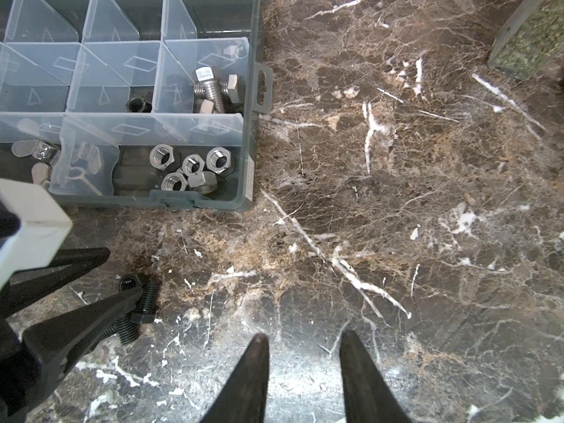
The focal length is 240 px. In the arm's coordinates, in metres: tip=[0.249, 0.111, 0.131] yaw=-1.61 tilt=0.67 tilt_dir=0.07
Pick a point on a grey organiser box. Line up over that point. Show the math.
Grey organiser box: pixel (249, 146)
Going straight down, the gripper lands at: (315, 297)
Offset right in the picture ~ -0.052 m
Offset up in the picture ~ 0.117 m
Picture right, in the arm's axes = (cos(yaw), sin(yaw)) = (cos(-1.61), sin(-1.61)) = (-0.039, -0.999)
Picture up, in the arm's axes = (-sin(yaw), cos(yaw)) = (0.999, -0.039)
Move = offset right * picture right + offset up * picture up = -0.052 * (-0.039, -0.999) + 0.117 * (0.999, -0.039) = (0.119, 0.047) m
New position = tip + move = (0.249, 0.111) + (0.119, 0.047) = (0.368, 0.158) m
Distance to move = sqrt(0.119**2 + 0.047**2) = 0.128 m
Lined up to begin with (within 0.02 m)? 0.128 >= 0.02, so no
